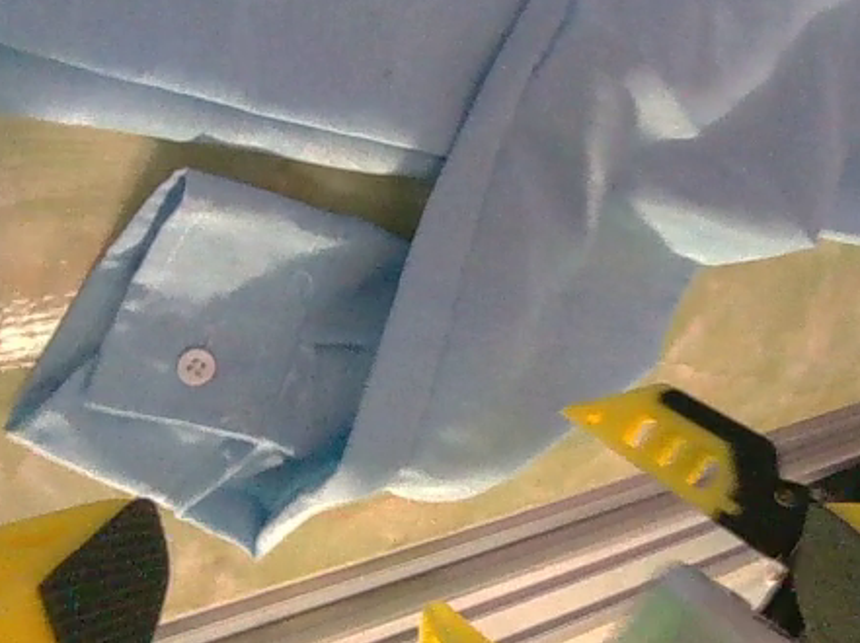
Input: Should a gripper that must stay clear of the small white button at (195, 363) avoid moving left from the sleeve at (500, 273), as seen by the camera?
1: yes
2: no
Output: 1
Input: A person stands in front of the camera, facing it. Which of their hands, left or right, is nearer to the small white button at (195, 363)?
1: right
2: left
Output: 1
